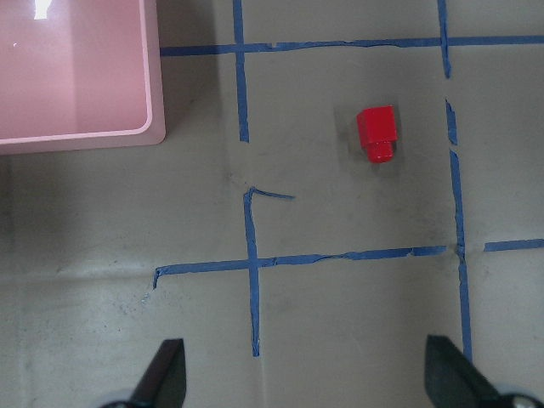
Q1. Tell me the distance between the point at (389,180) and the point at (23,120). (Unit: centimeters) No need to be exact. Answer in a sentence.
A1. The real-world distance between the point at (389,180) and the point at (23,120) is approximately 41 cm.

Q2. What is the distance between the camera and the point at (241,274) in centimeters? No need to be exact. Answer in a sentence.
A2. In camera coordinates, the point at (241,274) has a depth of 44 cm.

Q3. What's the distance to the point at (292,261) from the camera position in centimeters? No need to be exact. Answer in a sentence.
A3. Measured from the camera, the point at (292,261) is 44 cm away.

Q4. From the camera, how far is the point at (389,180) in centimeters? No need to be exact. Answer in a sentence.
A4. In camera coordinates, the point at (389,180) has a depth of 45 cm.

